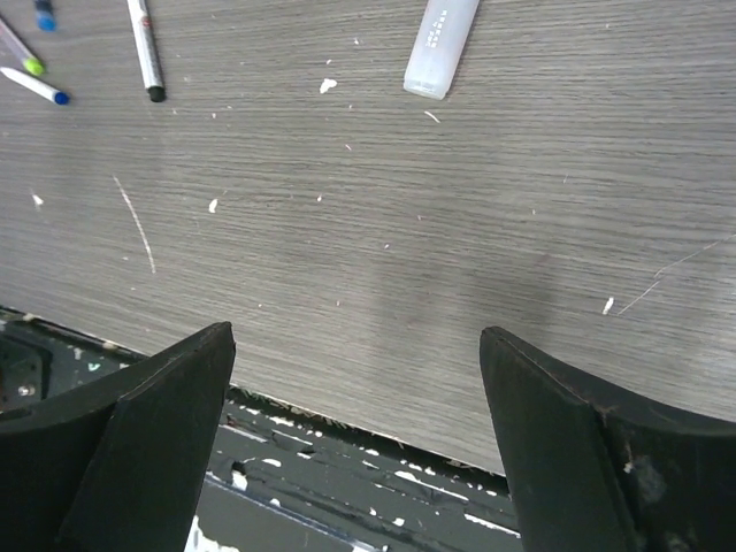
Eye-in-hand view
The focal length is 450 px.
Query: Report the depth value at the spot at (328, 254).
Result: 261mm
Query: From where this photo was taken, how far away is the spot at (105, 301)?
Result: 346mm
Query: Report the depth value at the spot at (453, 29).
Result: 208mm
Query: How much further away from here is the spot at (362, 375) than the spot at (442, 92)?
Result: 41mm
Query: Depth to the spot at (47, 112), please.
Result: 356mm
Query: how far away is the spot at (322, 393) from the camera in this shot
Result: 271mm
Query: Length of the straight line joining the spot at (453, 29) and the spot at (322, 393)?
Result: 206mm
